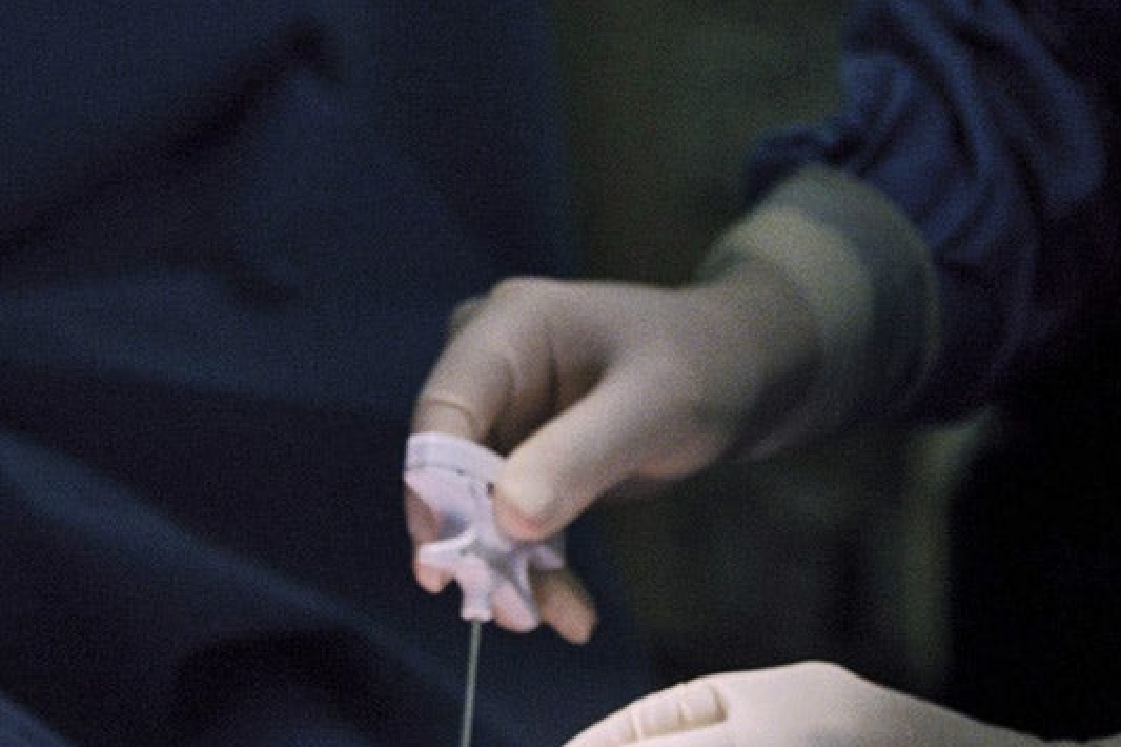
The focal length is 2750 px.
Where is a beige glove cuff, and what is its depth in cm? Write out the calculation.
Location: (844, 295)
Edge pixels: (806, 167), (878, 413)
Span in the image = √((878 - 806)² + (413 - 167)²) = 256 px
Actual span ≈ 7.1 cm
Depth = focal length · actual span / span in the image = 2750 · 7.1 / 256 = 76.3 cm
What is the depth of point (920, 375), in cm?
77.8
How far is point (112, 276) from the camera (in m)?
0.719
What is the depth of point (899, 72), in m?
0.780
